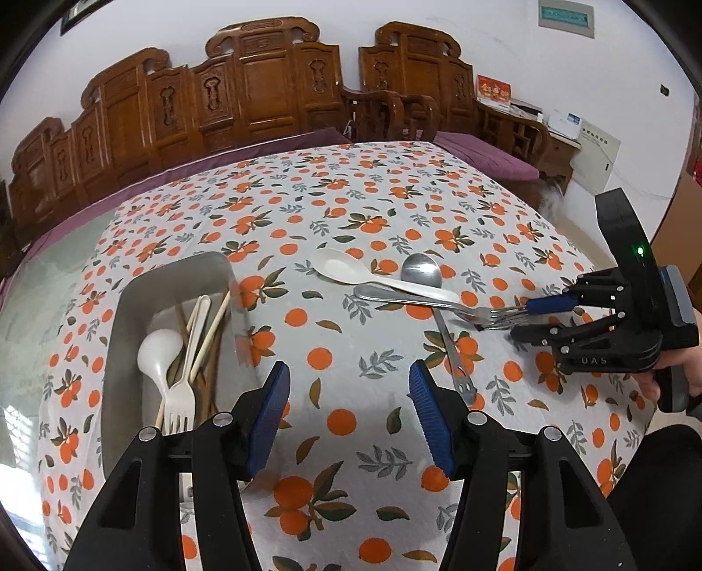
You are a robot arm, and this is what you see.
- Is the spot at pixel column 396, row 242 or is the spot at pixel column 212, row 406 the farther one from the camera?
A: the spot at pixel column 396, row 242 B: the spot at pixel column 212, row 406
- A
- How far back from the spot at pixel column 484, row 272 is the spot at pixel column 450, row 149 along the optical axis?
A: 13.8 cm B: 57.4 cm C: 6.8 cm D: 28.2 cm
- B
- How far off is the spot at pixel column 517, row 482 from whoever took this picture?
A: 7.1 cm B: 27.7 cm C: 14.1 cm
- C
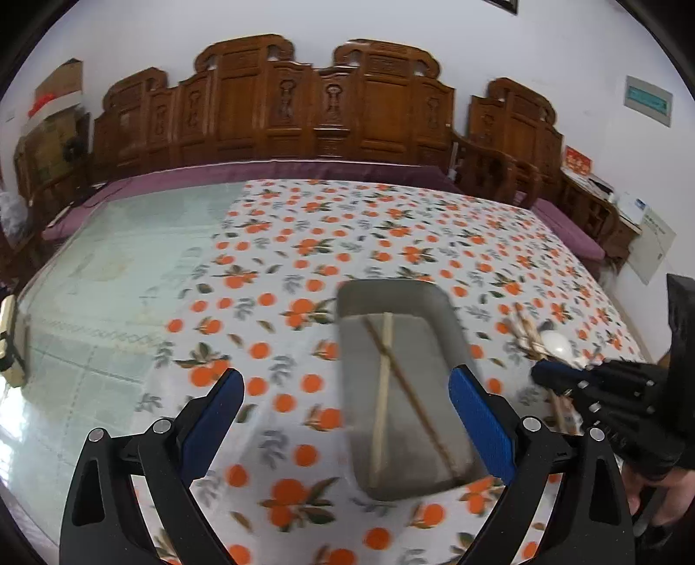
- Is the spot at pixel column 185, row 305 or is the spot at pixel column 367, row 502 the farther one from the camera?
A: the spot at pixel column 367, row 502 B: the spot at pixel column 185, row 305
- B
- How far back from the spot at pixel column 328, row 523 is the spot at pixel column 517, row 367 along the optical axis?
A: 5.9 cm B: 2.9 cm C: 12.0 cm
- C
- How far off is the spot at pixel column 542, row 187 from whoever took this picture?
A: 67.2 cm B: 118.6 cm
- B
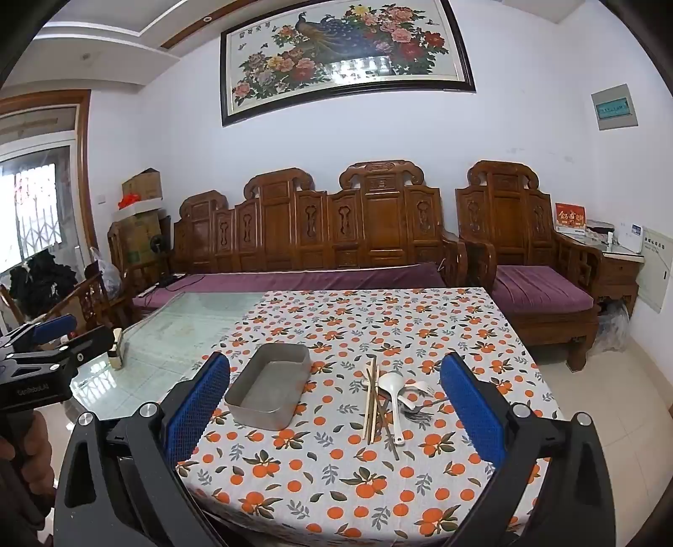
- Is the spot at pixel column 356, row 356 or is the spot at pixel column 412, row 112 the farther one from the camera?
A: the spot at pixel column 412, row 112 B: the spot at pixel column 356, row 356
- A
- How far back from the spot at pixel column 420, row 429 is the spot at pixel column 349, row 236 along the optical axis?
A: 121.0 cm B: 263.2 cm
- A
- How far off is the spot at pixel column 345, row 426 from whoever took this picture?
A: 88.9 cm B: 40.4 cm
- B
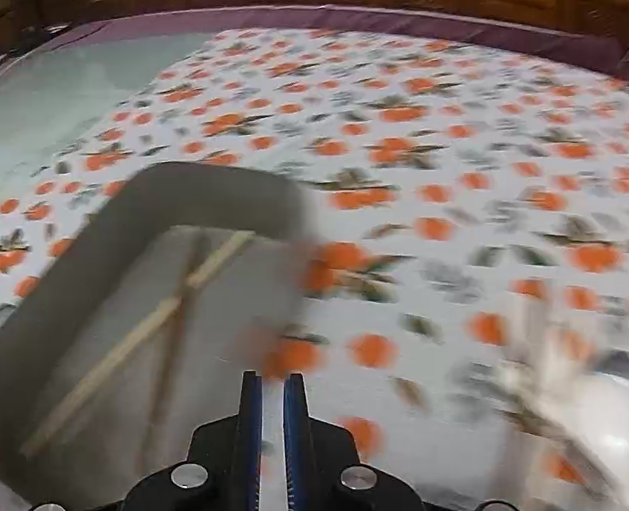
- Is the spot at pixel column 424, row 413 or is the spot at pixel column 464, row 243 the farther one from the camera?
A: the spot at pixel column 424, row 413 B: the spot at pixel column 464, row 243
- B
- How far back from the spot at pixel column 589, row 267 is the spot at pixel column 340, row 36 along the optical axis?
A: 53.5 cm B: 32.5 cm C: 88.0 cm
- B
- How far off is the spot at pixel column 88, row 2 from whoever took this picture?
A: 263.6 cm B: 43.3 cm C: 144.4 cm D: 79.1 cm
- C
